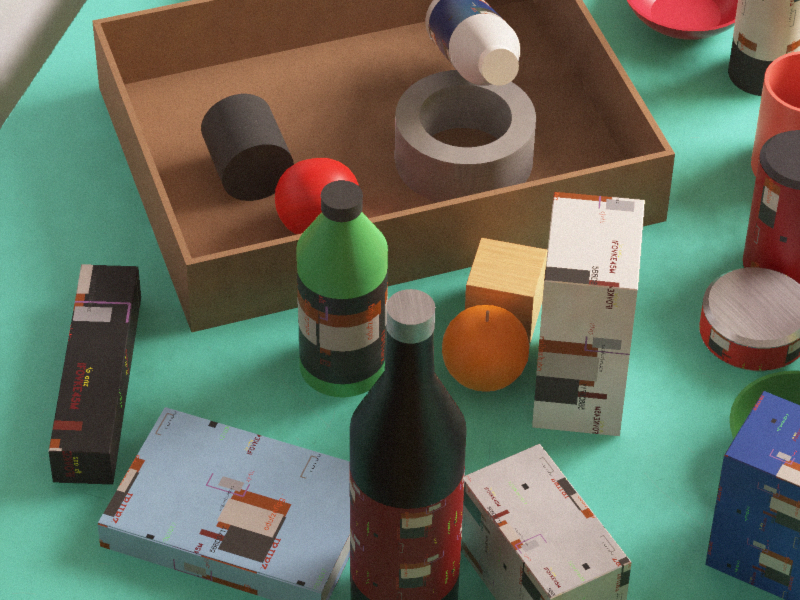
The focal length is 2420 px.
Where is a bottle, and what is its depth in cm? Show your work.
Position in the image: (342, 295)
Edge pixels: (297, 288), (386, 288)
Span in the image = 386 − 297 = 89 px
Real span ≈ 6.5 cm
Depth = focal length × real span / span in the image = 2420 × 6.5 / 89 = 176.7 cm
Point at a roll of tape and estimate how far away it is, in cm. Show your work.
Position in the image: (462, 109)
Edge pixels: (395, 136), (534, 136)
Span in the image = 534 − 395 = 139 px
Real span ≈ 11.3 cm
Depth = focal length × real span / span in the image = 2420 × 11.3 / 139 = 196.7 cm
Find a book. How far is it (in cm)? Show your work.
Position in the image: (233, 509)
Edge pixels: (125, 476), (349, 542)
Span in the image = √((349 − 125)² + (542 − 476)²) = 234 px
Real span ≈ 17.2 cm
Depth = focal length × real span / span in the image = 2420 × 17.2 / 234 = 177.9 cm
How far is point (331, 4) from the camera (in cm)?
208.7
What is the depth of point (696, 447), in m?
1.807
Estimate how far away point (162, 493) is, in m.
1.736
